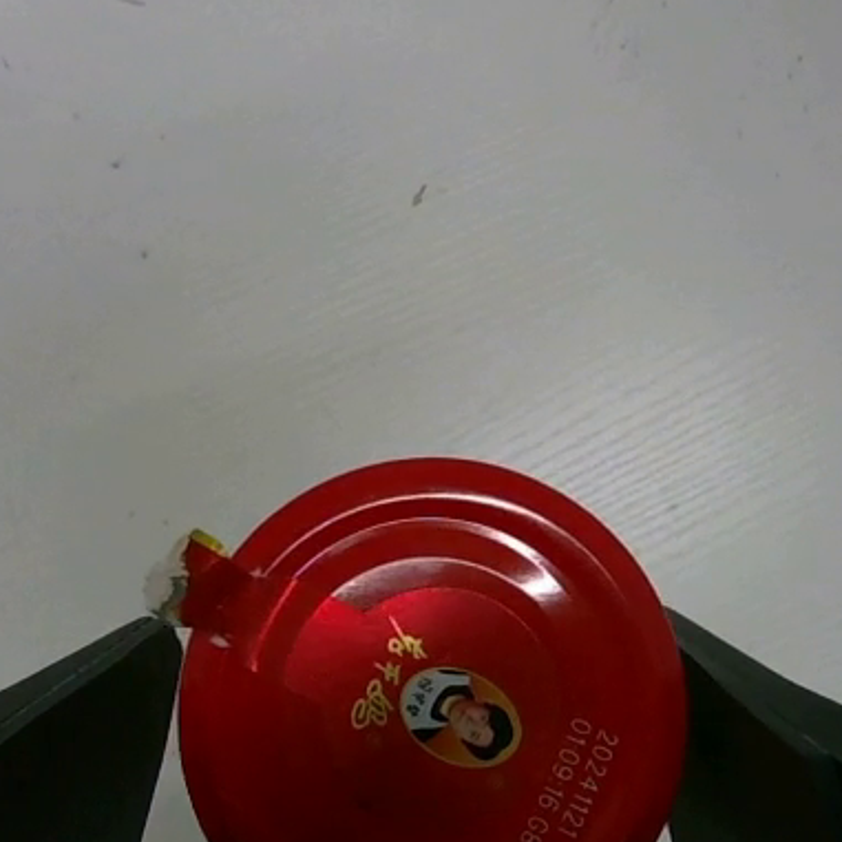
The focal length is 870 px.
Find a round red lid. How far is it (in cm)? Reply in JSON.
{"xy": [432, 712], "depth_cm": 10.9}
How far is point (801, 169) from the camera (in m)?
0.263
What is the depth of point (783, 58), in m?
0.269
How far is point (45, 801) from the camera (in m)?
0.100
